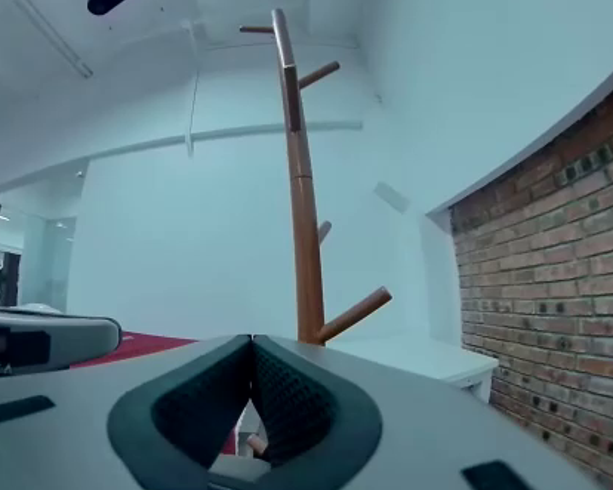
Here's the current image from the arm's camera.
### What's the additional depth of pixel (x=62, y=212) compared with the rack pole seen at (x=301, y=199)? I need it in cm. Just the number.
128.0

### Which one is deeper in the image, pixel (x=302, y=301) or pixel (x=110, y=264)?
pixel (x=110, y=264)

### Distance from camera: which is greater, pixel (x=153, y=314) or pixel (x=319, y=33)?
pixel (x=319, y=33)

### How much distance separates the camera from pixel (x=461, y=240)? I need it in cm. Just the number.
116.3

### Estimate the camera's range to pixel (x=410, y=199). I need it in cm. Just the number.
133.4

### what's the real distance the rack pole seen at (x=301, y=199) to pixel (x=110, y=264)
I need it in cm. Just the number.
162.0

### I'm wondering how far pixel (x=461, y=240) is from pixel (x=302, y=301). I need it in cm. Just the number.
123.4

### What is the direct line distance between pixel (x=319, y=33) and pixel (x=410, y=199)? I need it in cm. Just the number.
161.7

